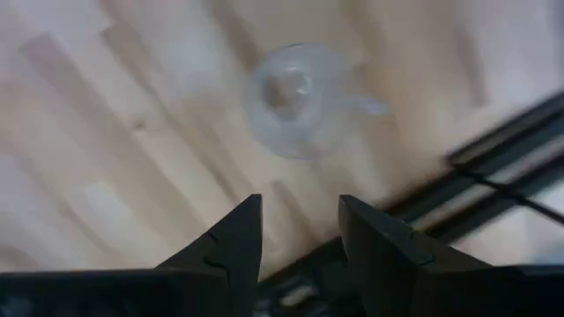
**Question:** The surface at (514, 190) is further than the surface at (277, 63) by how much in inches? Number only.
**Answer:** 2.0

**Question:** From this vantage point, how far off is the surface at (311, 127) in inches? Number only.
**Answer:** 10.5

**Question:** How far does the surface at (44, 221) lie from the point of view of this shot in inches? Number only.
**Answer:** 10.4

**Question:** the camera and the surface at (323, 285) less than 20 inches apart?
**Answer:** yes

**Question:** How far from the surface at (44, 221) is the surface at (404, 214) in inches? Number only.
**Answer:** 13.7

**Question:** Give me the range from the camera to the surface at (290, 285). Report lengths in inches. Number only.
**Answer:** 11.9

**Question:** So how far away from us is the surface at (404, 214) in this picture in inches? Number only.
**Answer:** 11.6

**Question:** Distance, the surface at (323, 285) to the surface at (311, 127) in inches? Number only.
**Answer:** 6.1

